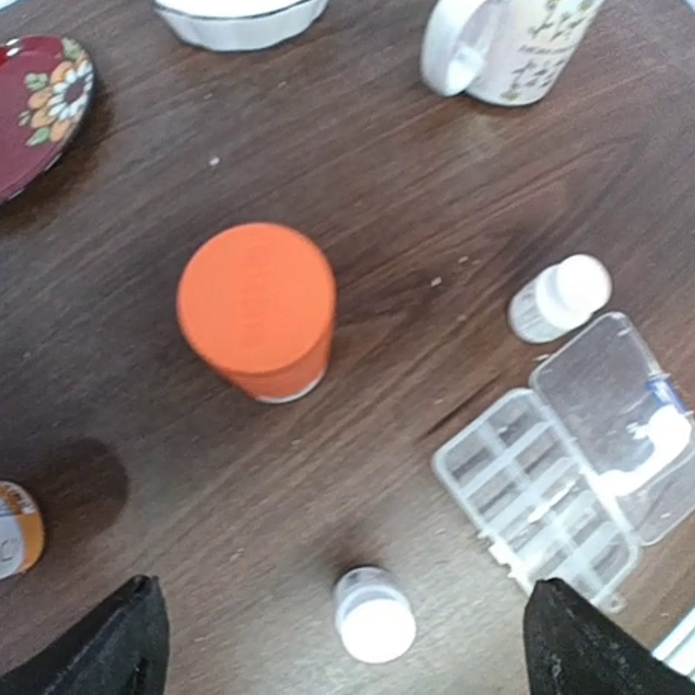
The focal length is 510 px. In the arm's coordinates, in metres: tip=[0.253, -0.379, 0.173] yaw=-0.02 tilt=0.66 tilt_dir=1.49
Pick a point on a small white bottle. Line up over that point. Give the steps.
Small white bottle: pixel (558, 302)
Where the gripper would land: (331, 525)
Gap right in the picture ≈ 0.107 m
Gap up in the picture ≈ 0.106 m
Picture right, in the arm's axes = (cos(yaw), sin(yaw)) = (cos(-0.02), sin(-0.02)) = (1.000, -0.020)
Picture up, in the arm's axes = (-sin(yaw), cos(yaw)) = (0.020, 1.000)
Move = gap right × picture right + gap up × picture up = 0.107 × (1.000, -0.020) + 0.106 × (0.020, 1.000) = (0.109, 0.104) m
Goal = tip + move = (0.253, -0.379) + (0.109, 0.104) = (0.362, -0.275) m
Distance to move = √(0.109² + 0.104²) = 0.151 m
Lined up before moving (within 0.02 m)? 0.151 ≥ 0.02, so no
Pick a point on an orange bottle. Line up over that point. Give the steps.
Orange bottle: pixel (257, 288)
Where the gripper would land: (331, 525)
Gap right in the picture ≈ -0.028 m
Gap up in the picture ≈ 0.087 m
Picture right, in the arm's axes = (cos(yaw), sin(yaw)) = (cos(-0.02), sin(-0.02)) = (1.000, -0.020)
Picture up, in the arm's axes = (-sin(yaw), cos(yaw)) = (0.020, 1.000)
Move = gap right × picture right + gap up × picture up = -0.028 × (1.000, -0.020) + 0.087 × (0.020, 1.000) = (-0.026, 0.088) m
Goal = tip + move = (0.253, -0.379) + (-0.026, 0.088) = (0.227, -0.291) m
Distance to move = √((-0.026)² + 0.088²) = 0.092 m
Lined up before moving (within 0.02 m)? 0.092 ≥ 0.02, so no
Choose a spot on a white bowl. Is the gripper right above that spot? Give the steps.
White bowl: pixel (260, 30)
Where the gripper would land: (331, 525)
Gap right in the picture ≈ -0.051 m
Gap up in the picture ≈ 0.296 m
Picture right, in the arm's axes = (cos(yaw), sin(yaw)) = (cos(-0.02), sin(-0.02)) = (1.000, -0.020)
Picture up, in the arm's axes = (-sin(yaw), cos(yaw)) = (0.020, 1.000)
Move = gap right × picture right + gap up × picture up = -0.051 × (1.000, -0.020) + 0.296 × (0.020, 1.000) = (-0.045, 0.297) m
Goal = tip + move = (0.253, -0.379) + (-0.045, 0.297) = (0.208, -0.082) m
Distance to move = √((-0.045)² + 0.297²) = 0.300 m
Lined up (within 0.02 m)? 0.300 ≥ 0.02, so no
